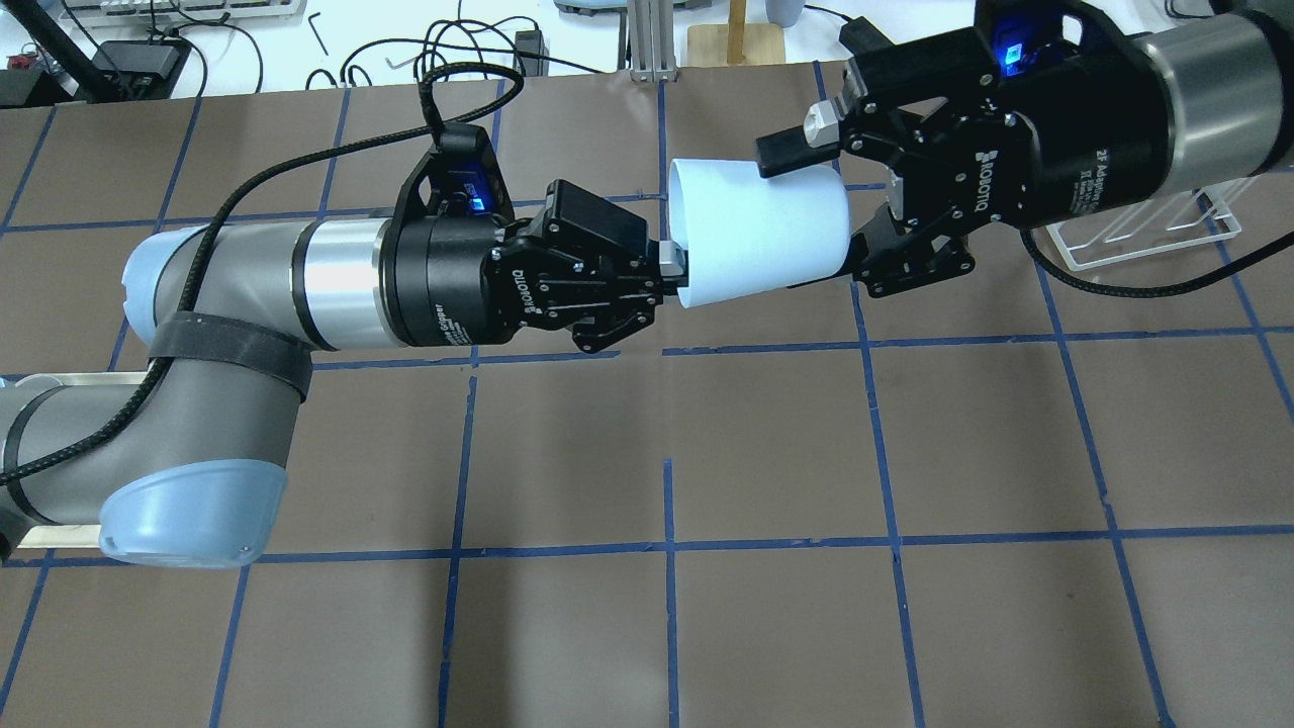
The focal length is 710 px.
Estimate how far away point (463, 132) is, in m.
0.41
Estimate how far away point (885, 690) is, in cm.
71.5
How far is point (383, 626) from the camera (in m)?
0.77
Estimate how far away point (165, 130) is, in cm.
109.0
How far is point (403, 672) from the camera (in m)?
0.75
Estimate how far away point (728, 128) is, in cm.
103.0
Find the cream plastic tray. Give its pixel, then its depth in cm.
(50, 536), 82.3 cm
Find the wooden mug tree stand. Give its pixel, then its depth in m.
(738, 41), 1.161 m
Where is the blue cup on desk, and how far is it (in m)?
(782, 13), 1.181 m
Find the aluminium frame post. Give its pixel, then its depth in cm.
(652, 22), 97.0 cm
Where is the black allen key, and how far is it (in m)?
(313, 28), 1.282 m
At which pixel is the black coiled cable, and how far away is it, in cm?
(446, 34), 122.9 cm
